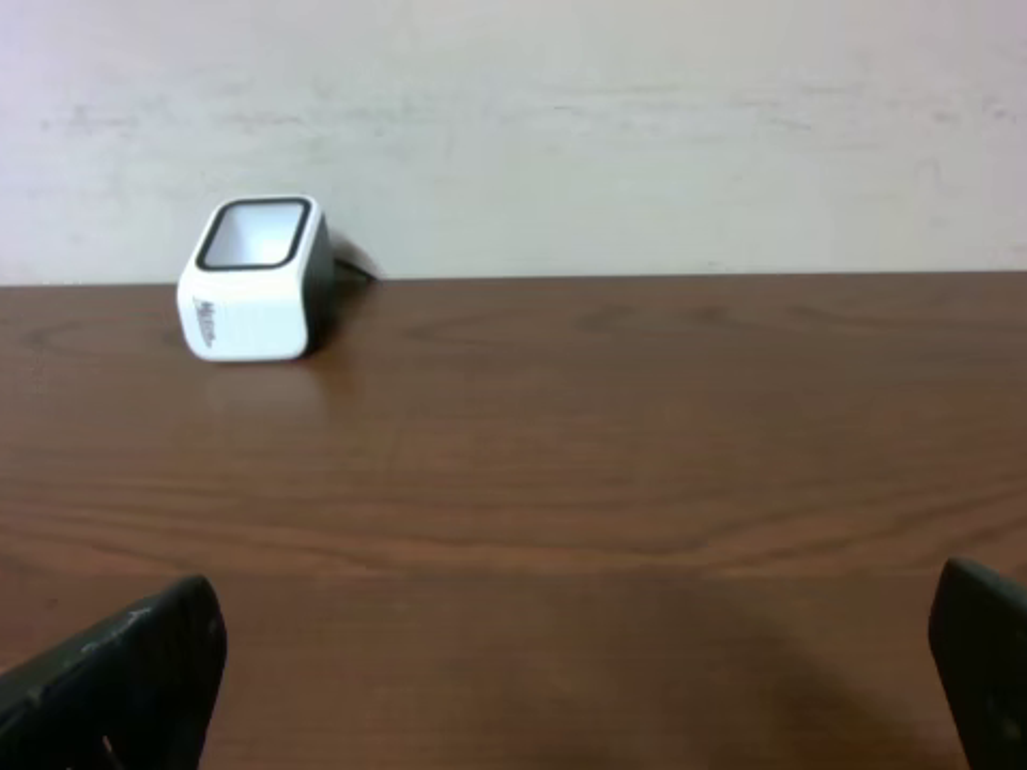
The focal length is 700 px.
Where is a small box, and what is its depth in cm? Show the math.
Pixel: (255, 287)
Edge pixels: (180, 279), (332, 279)
Span in pixels = 332 − 180 = 152 px
True span ≈ 10.2 cm
Distance = focal length × true span ÷ span in pixels = 700 × 10.2 ÷ 152 = 47.0 cm
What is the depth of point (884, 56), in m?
0.502
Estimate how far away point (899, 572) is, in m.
0.313
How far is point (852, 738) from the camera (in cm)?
24.7
